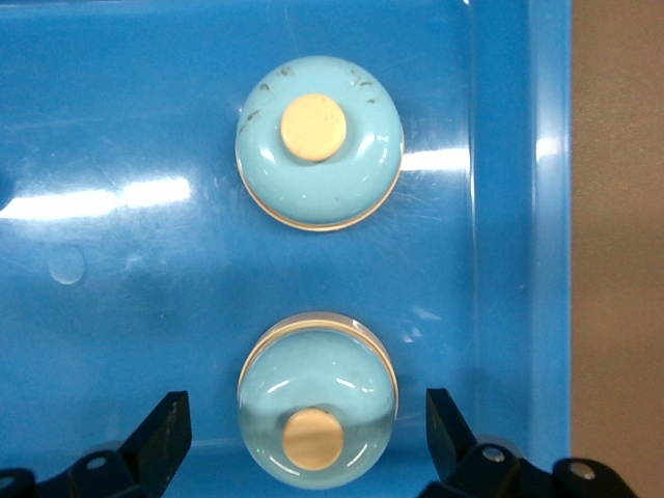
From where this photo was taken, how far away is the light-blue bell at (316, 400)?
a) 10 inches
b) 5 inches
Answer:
b
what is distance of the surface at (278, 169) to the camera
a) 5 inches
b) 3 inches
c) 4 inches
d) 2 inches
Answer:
a
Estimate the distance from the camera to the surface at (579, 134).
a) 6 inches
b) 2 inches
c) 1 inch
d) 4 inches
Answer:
a
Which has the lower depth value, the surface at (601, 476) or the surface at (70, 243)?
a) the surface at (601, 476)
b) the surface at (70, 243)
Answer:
a
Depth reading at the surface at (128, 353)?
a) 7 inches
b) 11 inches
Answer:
a
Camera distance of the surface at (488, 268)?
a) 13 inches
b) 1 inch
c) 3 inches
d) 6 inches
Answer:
d
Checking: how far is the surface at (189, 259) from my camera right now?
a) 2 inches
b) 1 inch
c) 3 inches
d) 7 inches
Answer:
d
